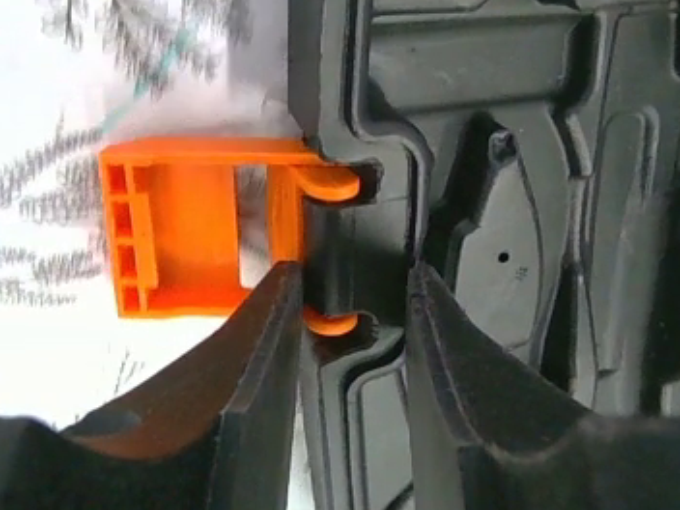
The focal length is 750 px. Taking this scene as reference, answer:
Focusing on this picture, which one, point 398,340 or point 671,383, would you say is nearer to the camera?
point 398,340

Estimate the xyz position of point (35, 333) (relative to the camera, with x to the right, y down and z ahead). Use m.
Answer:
(-0.062, 0.016, 0.158)

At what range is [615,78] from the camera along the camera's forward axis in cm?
16.1

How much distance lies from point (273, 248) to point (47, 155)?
48 millimetres

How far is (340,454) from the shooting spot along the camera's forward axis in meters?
0.161

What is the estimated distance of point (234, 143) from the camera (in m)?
0.146

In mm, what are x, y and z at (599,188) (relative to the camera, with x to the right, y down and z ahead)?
(60, -15, 170)

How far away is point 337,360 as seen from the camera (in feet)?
0.485

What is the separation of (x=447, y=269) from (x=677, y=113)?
2.75 inches

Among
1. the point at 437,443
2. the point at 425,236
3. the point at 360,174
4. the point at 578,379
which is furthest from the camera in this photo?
the point at 578,379

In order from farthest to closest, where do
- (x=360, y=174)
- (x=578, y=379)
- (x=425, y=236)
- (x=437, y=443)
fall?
(x=578, y=379), (x=425, y=236), (x=360, y=174), (x=437, y=443)

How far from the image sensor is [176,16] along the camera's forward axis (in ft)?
0.468

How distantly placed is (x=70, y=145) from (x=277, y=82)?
4.3 cm

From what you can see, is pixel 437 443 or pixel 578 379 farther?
pixel 578 379

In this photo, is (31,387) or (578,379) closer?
(31,387)

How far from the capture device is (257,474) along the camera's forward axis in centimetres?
9.0

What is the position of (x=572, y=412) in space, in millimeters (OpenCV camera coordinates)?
(25, 16, 80)

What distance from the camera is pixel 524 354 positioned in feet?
0.585

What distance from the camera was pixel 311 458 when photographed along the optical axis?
165 mm

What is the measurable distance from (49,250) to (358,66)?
0.074 meters

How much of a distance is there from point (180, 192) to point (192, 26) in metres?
0.033

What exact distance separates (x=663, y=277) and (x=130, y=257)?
0.132 metres

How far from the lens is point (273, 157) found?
139 millimetres
